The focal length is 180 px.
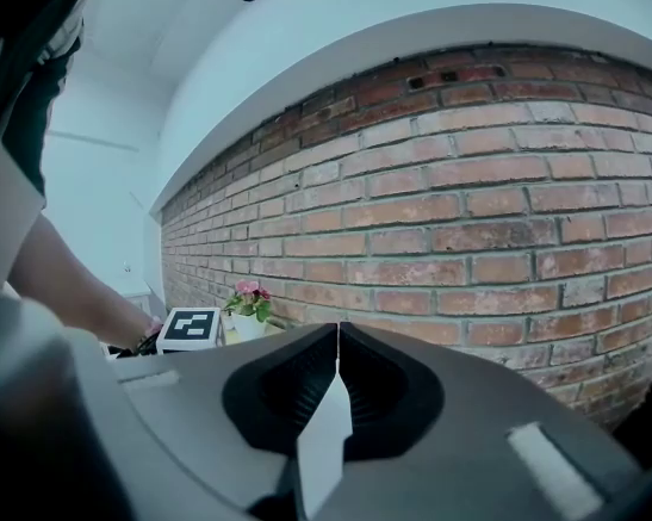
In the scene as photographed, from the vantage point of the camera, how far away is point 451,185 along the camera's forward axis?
0.859 ft

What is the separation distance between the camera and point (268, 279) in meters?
0.54

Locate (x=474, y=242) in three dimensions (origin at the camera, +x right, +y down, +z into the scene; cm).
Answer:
(25.6, -2.5, 25.2)

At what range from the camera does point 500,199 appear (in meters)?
0.22

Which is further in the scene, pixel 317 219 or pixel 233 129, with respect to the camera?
pixel 233 129

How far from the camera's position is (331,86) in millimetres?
358

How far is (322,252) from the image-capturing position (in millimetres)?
427

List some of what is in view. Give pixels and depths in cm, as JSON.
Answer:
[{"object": "brick wall", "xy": [496, 214], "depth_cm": 22.5}]

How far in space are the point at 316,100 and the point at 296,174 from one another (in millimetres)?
231

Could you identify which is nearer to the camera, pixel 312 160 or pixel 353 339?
pixel 353 339

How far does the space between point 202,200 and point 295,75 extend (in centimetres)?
78.9

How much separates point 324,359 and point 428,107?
0.45 metres

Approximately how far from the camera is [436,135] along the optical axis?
259mm

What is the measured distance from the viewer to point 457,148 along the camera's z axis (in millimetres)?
244

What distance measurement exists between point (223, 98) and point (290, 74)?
1.098 feet

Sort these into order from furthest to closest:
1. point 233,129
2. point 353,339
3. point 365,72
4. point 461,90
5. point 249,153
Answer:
point 249,153 > point 233,129 > point 365,72 > point 461,90 > point 353,339

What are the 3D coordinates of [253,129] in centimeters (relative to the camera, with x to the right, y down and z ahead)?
(-27.7, -47.1, 53.9)

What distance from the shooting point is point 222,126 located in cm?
46.2
